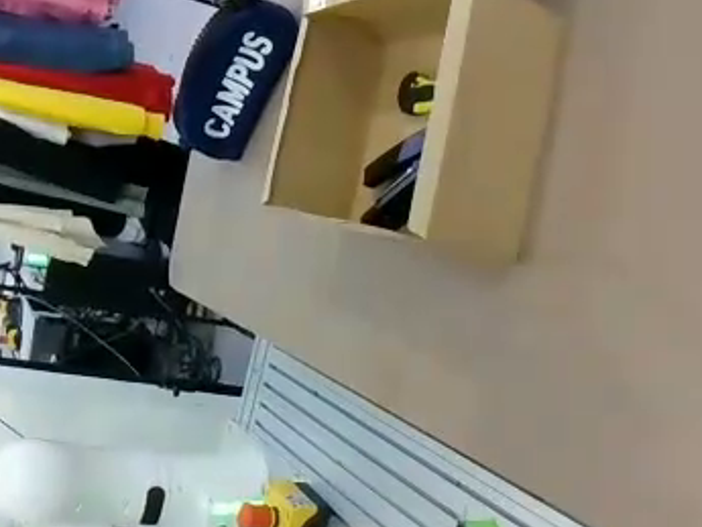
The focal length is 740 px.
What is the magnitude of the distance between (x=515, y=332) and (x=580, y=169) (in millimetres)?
118

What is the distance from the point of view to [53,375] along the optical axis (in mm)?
1159

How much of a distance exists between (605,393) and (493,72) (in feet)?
0.704

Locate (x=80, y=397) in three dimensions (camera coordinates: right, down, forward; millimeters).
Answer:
(-458, 226, 1178)

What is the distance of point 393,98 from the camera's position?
0.667 m

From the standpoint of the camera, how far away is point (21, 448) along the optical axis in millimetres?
812

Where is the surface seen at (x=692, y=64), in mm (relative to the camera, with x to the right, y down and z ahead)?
(207, -121, 403)

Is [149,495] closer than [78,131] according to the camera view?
Yes

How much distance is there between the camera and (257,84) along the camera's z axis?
87.4 centimetres

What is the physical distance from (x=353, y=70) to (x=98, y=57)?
1459 mm

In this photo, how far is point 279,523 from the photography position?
0.845 meters

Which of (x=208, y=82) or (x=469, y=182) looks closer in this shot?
(x=469, y=182)

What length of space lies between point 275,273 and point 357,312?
0.559 ft

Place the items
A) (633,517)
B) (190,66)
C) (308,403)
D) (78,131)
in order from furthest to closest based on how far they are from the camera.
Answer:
(78,131) → (308,403) → (190,66) → (633,517)

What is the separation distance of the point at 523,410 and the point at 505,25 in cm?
25.4

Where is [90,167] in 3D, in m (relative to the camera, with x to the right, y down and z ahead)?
(-0.725, -0.279, 1.976)

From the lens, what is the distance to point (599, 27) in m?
0.469

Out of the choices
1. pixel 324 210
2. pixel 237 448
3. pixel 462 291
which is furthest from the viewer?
pixel 237 448

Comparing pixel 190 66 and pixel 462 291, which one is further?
pixel 190 66

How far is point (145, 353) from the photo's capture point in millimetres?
3389

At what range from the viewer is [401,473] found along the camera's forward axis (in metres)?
0.769

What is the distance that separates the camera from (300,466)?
93.8 centimetres

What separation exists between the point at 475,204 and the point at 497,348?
0.339ft
